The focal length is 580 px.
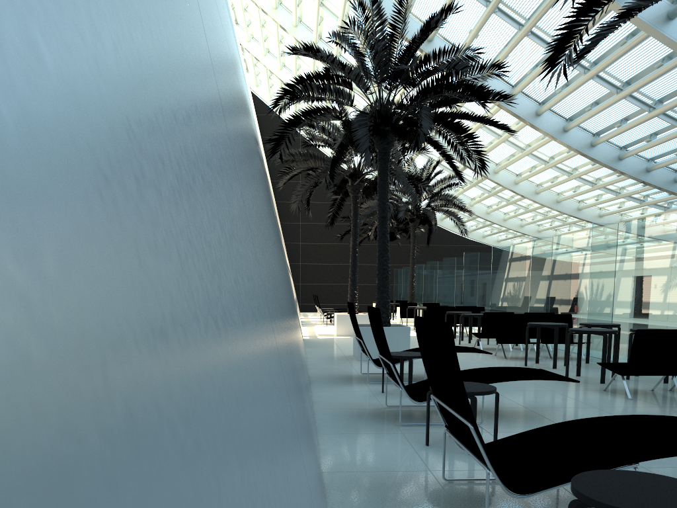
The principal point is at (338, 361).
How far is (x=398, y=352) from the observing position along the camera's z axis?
7.58 meters

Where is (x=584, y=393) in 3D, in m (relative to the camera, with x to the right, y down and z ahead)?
(3.25, 0.42, 7.62)

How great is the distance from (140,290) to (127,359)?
8cm

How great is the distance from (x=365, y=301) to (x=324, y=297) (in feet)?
8.45

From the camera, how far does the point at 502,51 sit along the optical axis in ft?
49.3

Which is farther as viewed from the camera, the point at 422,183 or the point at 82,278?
the point at 422,183

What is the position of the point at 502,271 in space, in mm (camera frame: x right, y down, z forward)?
(4757, -2598, 16689)

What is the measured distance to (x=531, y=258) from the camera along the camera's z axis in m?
13.8

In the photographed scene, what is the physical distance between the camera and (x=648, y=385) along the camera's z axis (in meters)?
8.33

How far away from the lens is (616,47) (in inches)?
517

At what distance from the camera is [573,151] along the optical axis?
1741 cm

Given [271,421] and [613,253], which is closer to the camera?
[271,421]

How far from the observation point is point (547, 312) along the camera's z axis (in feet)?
42.5

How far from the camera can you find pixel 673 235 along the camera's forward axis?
9.39 meters

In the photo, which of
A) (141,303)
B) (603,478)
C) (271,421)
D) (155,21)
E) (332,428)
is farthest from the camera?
(332,428)

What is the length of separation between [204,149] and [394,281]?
33.0m

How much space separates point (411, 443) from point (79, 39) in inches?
188

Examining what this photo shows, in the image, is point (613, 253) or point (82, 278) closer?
point (82, 278)

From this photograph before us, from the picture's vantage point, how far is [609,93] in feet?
49.0

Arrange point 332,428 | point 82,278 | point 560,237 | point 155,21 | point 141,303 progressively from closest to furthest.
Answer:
1. point 82,278
2. point 141,303
3. point 155,21
4. point 332,428
5. point 560,237

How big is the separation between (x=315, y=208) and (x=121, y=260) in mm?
36009

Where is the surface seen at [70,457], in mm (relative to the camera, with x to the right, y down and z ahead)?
(-115, 41, 247)

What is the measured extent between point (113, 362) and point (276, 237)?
7.67 metres
